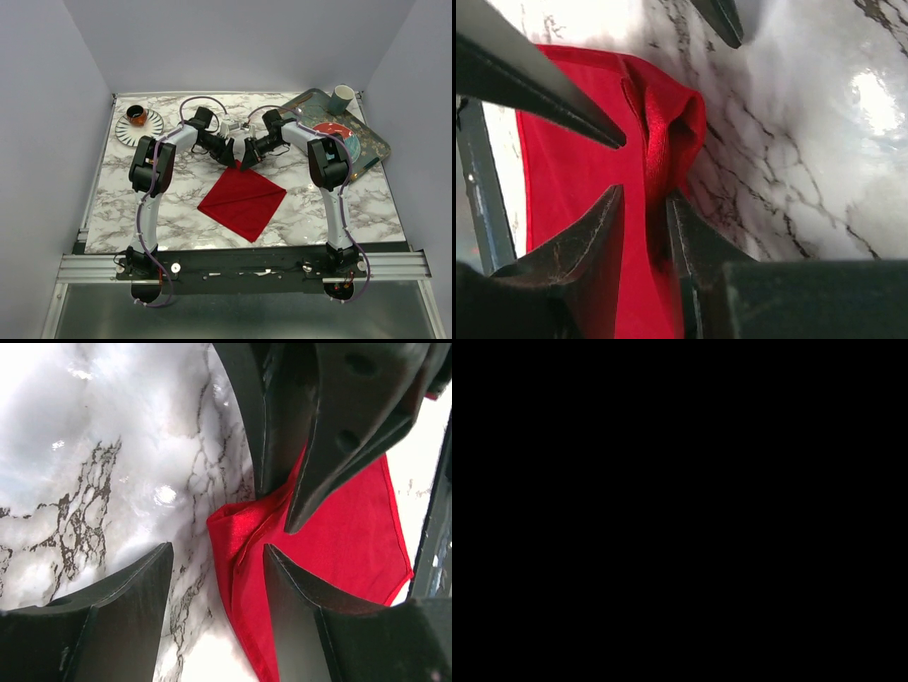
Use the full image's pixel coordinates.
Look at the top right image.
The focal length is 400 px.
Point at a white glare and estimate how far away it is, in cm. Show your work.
Position in the image: (875, 99)
Opposite edges: (859, 74), (890, 130)
Size in the image = sqrt((890 - 859)^2 + (130 - 74)^2) = 64 px
Real size: about 1.8 cm
Depth = focal length * real size / size in the image = 400 * 1.8 / 64 = 11.2 cm
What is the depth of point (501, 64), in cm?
9.5
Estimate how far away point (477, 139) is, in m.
0.457
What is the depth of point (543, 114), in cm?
11.1
